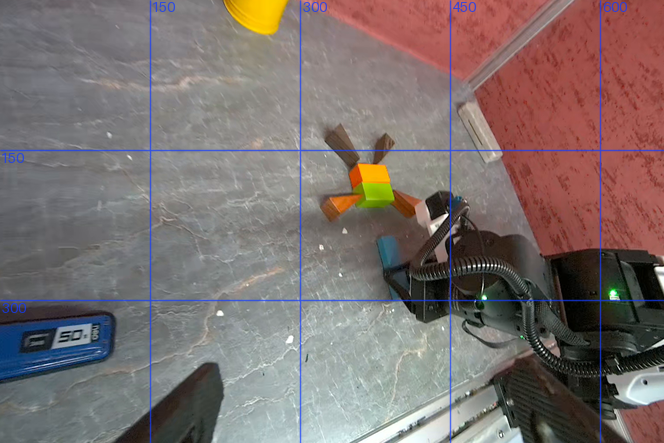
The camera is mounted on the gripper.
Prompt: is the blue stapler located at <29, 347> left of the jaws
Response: yes

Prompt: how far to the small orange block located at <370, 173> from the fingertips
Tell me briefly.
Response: About 396 millimeters from the small orange block located at <370, 173>.

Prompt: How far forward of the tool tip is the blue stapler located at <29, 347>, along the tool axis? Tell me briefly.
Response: Approx. 74 millimeters.

